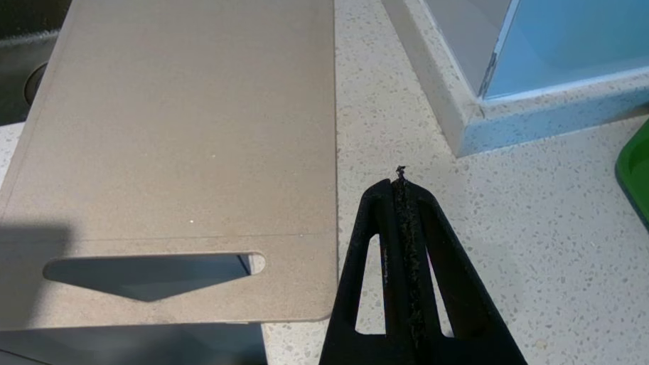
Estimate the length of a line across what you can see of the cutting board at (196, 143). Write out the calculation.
Actual size ≈ 25.7 cm
Edges: (16, 146), (335, 141)
Size in pixels = √((335 − 16)² + (146 − 141)²) = 319 px
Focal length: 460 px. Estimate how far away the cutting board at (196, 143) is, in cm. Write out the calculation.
Depth = focal length × actual size / size in pixels = 460 × 25.7 / 319 = 37.1 cm
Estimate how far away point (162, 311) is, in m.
0.303
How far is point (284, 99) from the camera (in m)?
0.385
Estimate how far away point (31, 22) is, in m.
0.712
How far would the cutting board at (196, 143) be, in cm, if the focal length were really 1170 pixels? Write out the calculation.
Depth = focal length × actual size / size in pixels = 1170 × 25.7 / 319 = 94.3 cm
